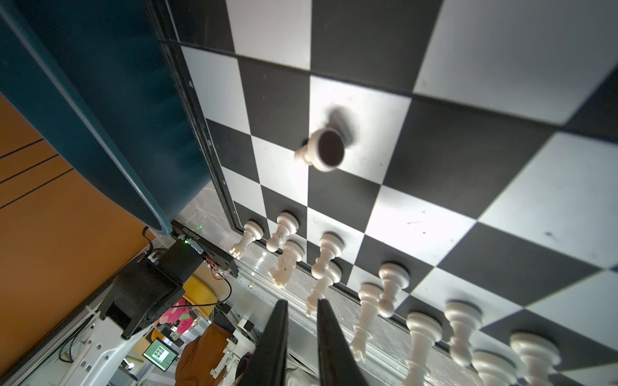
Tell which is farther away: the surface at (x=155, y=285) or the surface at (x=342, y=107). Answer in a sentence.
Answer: Of the surface at (x=155, y=285) and the surface at (x=342, y=107), the more distant from the viewpoint is the surface at (x=155, y=285).
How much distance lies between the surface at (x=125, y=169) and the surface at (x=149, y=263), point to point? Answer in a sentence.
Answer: The surface at (x=149, y=263) lies at a distance from the surface at (x=125, y=169) of about 33.2 centimeters.
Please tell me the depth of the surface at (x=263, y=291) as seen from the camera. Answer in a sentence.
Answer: The picture puts the surface at (x=263, y=291) at a depth of 39.5 centimeters.
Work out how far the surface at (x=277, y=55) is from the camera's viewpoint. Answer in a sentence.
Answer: Along the camera's viewing axis, the surface at (x=277, y=55) is 8.2 centimeters out.
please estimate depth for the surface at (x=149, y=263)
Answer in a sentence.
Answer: From the viewpoint of this photo, the surface at (x=149, y=263) is 37.2 centimeters away.
